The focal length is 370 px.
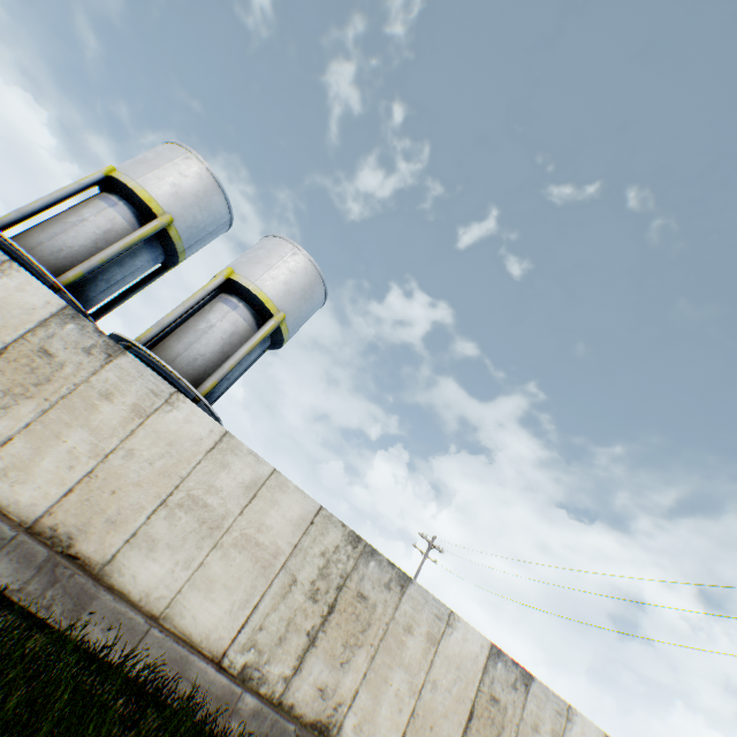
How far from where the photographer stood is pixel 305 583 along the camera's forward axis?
22.8 feet

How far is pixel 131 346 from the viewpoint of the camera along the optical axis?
1247 cm

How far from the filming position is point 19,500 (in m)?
5.69

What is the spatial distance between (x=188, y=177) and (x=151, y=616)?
15437 mm

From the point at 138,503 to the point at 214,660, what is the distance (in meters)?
2.86

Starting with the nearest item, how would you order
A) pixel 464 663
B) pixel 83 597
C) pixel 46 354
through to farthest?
1. pixel 83 597
2. pixel 46 354
3. pixel 464 663

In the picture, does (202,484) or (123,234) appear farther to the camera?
(123,234)

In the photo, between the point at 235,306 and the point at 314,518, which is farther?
the point at 235,306

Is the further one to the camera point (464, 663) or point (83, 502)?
point (464, 663)

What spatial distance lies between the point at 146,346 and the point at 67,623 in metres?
10.0

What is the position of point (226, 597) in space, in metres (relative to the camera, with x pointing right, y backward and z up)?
(-2.46, -6.38, -3.96)

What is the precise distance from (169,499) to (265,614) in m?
2.65

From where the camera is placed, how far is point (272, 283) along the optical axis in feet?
49.4

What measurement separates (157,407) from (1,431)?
217 cm

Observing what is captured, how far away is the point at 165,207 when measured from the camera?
14.5 metres

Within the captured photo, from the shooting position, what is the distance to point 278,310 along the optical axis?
1512cm

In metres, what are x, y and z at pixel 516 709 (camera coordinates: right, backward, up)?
(3.14, -7.83, -7.25)

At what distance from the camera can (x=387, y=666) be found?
7074 mm

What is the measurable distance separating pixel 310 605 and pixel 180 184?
15680mm

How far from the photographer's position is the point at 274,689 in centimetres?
625

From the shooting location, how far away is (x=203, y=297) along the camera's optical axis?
46.2 ft

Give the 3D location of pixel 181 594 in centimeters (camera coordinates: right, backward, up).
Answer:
(-312, -614, -377)

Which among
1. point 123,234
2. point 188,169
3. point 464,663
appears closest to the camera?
point 464,663
